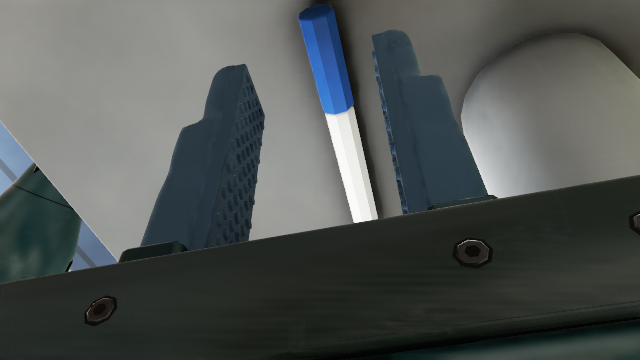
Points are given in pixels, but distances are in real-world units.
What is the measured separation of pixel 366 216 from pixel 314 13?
0.340 feet

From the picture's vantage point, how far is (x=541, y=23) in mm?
190

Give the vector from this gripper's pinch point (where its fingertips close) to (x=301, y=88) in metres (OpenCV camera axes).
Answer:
(-0.006, -0.008, 0.059)

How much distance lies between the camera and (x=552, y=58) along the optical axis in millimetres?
180

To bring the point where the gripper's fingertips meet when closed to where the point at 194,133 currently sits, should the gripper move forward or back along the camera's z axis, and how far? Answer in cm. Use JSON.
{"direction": "back", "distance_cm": 2.9}

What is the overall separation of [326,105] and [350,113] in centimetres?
1.1

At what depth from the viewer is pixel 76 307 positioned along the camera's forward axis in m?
0.068

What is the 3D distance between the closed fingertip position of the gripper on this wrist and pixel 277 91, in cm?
6.2

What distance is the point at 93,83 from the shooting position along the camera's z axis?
0.205m

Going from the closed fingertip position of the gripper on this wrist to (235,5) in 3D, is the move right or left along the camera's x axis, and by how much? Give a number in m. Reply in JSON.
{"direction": "left", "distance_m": 0.031}

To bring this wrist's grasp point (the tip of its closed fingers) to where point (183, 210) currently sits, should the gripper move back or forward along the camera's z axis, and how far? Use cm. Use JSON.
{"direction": "back", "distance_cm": 5.1}

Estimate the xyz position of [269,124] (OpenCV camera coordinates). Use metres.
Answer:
(-0.023, -0.025, 0.220)

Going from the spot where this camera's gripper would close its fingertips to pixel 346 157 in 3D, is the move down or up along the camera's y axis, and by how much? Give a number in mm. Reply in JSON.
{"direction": "down", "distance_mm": 22}

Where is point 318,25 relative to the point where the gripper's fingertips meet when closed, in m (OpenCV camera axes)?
(0.001, -0.024, 0.026)

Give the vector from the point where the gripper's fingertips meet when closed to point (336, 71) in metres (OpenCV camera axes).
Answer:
(0.008, -0.010, 0.039)

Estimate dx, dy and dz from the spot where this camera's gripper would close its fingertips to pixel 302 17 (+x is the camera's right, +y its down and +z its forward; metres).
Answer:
(-0.005, -0.028, 0.027)

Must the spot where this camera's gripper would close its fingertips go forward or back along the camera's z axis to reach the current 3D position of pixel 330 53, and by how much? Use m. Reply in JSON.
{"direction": "forward", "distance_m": 0.034}

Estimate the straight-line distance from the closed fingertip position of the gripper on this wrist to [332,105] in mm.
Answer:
48

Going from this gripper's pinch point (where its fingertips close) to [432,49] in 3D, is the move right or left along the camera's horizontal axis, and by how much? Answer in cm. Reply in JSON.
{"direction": "right", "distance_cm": 4.7}
